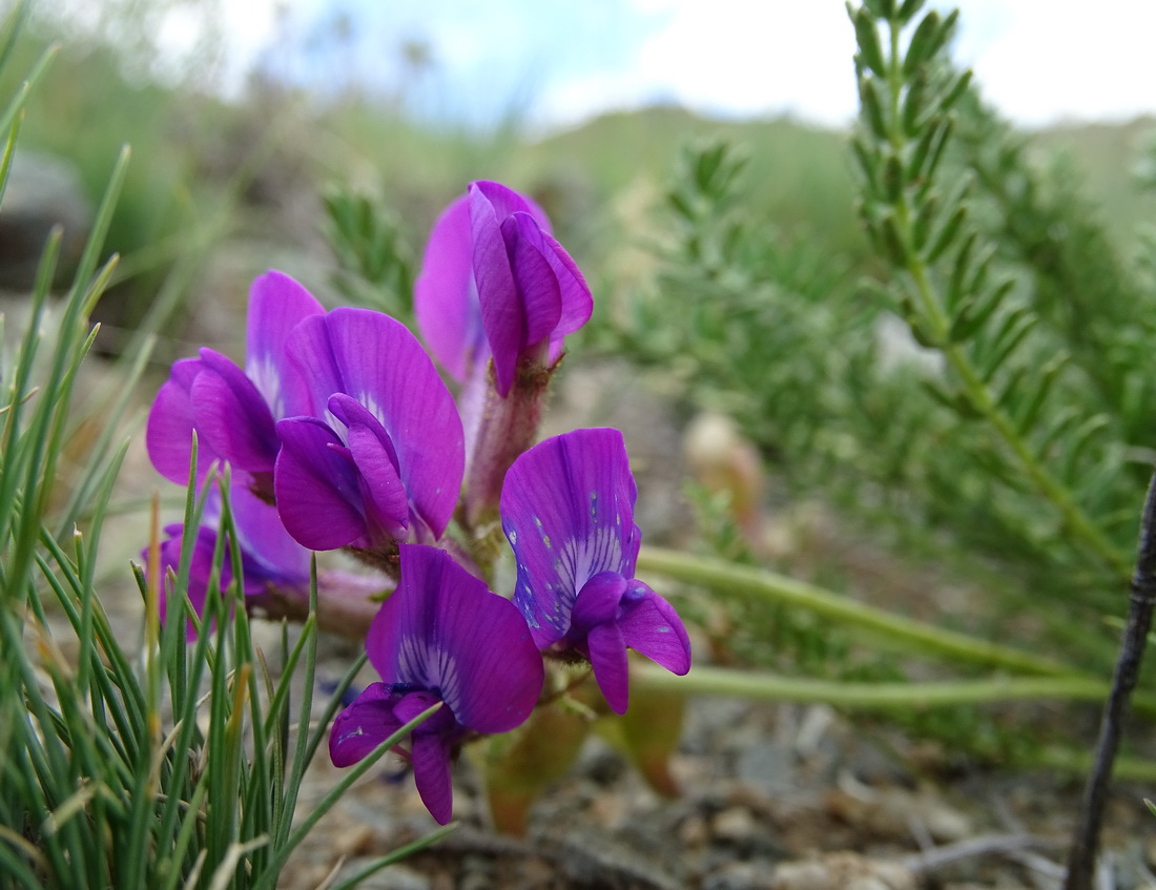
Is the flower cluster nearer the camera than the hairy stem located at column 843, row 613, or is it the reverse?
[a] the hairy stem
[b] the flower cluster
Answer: [b] the flower cluster
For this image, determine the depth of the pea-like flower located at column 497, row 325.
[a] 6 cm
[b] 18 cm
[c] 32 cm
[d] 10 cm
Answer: [d] 10 cm
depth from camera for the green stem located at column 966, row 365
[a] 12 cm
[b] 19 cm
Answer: [a] 12 cm
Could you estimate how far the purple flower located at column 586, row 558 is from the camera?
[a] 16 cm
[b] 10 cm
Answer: [b] 10 cm
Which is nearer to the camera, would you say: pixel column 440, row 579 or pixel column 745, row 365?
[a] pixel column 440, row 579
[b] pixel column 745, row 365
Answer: [a] pixel column 440, row 579
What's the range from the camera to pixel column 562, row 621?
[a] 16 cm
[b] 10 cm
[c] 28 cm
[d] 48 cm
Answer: [b] 10 cm
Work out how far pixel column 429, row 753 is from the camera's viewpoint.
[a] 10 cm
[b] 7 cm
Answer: [a] 10 cm
